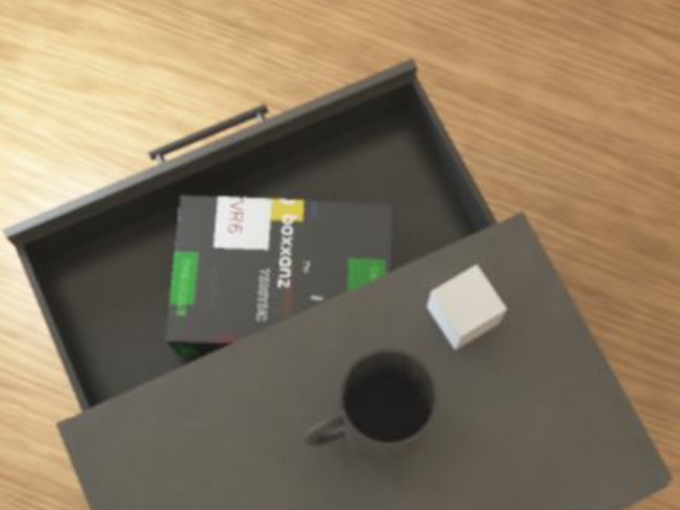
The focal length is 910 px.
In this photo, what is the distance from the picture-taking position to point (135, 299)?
3.297 ft

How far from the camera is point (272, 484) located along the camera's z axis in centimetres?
85.3

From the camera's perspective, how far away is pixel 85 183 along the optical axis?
1.260 metres

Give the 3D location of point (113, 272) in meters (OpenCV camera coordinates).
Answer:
(-0.246, 0.020, 1.016)

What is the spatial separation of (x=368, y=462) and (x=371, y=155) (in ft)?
1.212

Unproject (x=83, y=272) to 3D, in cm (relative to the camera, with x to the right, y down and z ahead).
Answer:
(-27.8, 2.0, 101.6)

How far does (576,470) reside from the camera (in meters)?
0.851

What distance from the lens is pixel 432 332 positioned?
0.900m

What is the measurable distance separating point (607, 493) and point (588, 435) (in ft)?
0.188

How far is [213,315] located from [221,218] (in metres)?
0.106

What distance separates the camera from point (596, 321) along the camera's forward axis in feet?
3.878

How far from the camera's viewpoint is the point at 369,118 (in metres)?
1.060

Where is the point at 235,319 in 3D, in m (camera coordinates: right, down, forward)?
(-0.106, 0.066, 0.934)

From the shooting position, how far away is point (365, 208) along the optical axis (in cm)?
97.3

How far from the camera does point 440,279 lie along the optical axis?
0.919 metres
